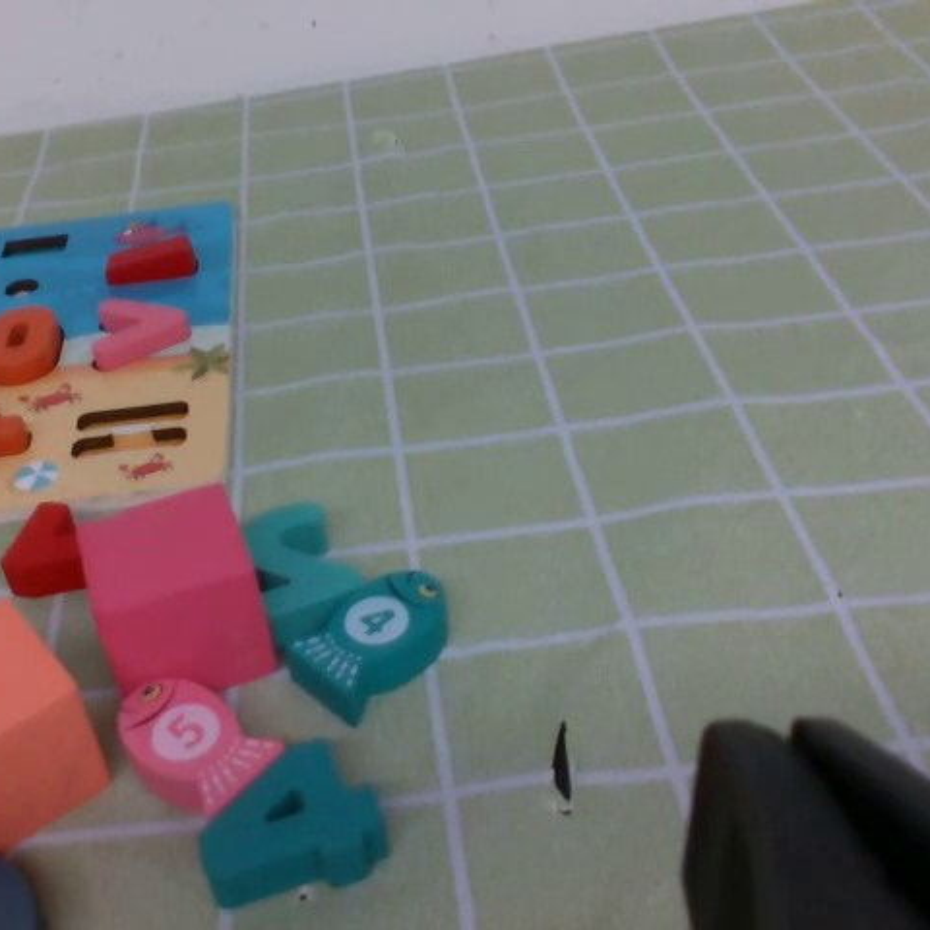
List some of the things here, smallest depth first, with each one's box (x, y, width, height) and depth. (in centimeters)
- pink cube: [78, 484, 199, 212], 25.6 cm
- teal fish toy: [287, 572, 161, 153], 26.8 cm
- red toy piece: [0, 502, 85, 97], 30.3 cm
- red toy piece: [107, 236, 93, 49], 41.9 cm

